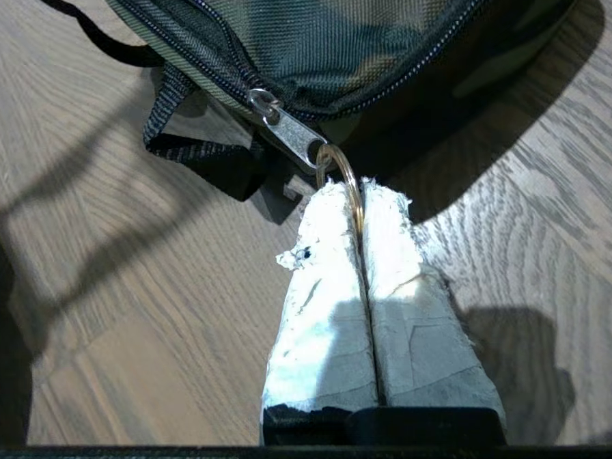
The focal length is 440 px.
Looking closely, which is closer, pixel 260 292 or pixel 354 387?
pixel 354 387

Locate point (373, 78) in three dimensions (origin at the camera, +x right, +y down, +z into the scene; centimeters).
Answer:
(2.6, -5.8, 16.7)

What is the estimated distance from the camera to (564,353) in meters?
0.261

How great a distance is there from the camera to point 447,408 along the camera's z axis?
6.7 centimetres

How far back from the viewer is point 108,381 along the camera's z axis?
35.4 cm

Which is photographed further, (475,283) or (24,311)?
(24,311)

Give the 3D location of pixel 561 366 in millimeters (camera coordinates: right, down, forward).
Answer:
(155, 83, 261)

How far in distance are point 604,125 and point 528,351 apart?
14.8 centimetres

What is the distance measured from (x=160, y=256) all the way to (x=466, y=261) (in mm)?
229

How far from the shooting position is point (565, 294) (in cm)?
26.5

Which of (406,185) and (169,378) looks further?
(169,378)

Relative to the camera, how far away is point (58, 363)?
0.371 metres

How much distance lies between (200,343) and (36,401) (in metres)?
0.163

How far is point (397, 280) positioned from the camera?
0.291 ft

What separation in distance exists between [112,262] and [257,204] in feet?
0.441

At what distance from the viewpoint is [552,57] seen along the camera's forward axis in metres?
0.276

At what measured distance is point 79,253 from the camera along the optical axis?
37.4cm
